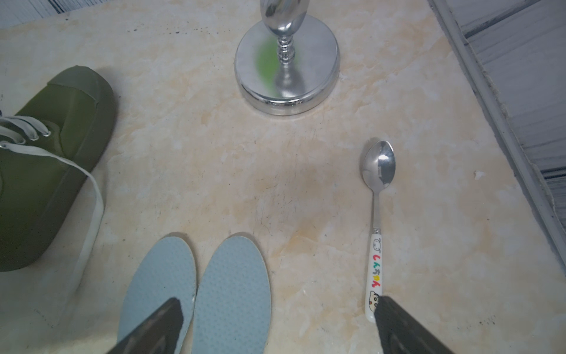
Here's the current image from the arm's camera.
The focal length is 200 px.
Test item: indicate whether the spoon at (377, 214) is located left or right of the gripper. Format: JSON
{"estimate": "right"}
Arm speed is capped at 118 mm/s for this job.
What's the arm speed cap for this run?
118 mm/s
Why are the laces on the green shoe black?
They aren't black, the laces on the green shoe are white.
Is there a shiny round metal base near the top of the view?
Yes, a shiny round metal base is near the top.
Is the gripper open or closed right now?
The gripper is open, with its two dark fingertips well apart.
